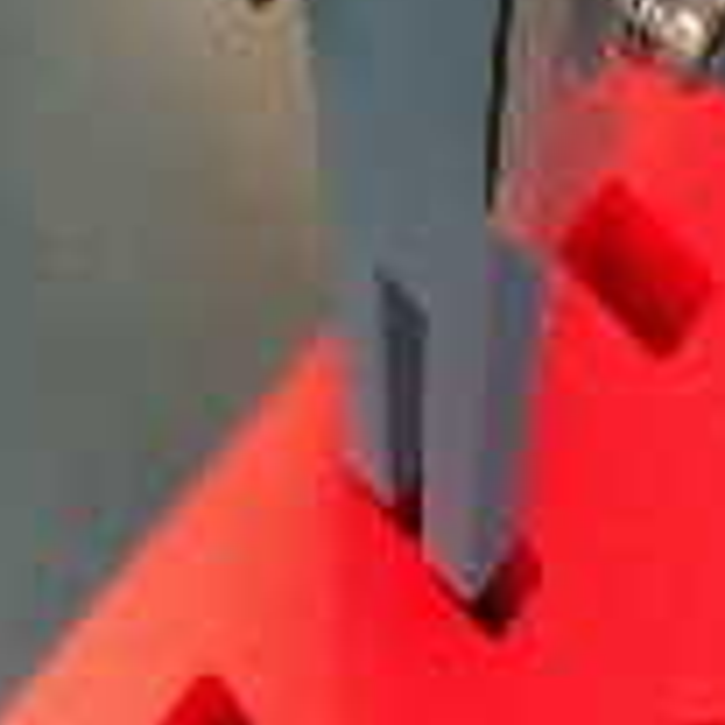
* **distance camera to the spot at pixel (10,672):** 293 millimetres.
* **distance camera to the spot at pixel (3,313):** 329 millimetres.
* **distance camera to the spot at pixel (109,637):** 244 millimetres.
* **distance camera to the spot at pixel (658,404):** 257 millimetres.
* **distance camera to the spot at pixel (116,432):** 315 millimetres.
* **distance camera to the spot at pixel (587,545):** 247 millimetres.
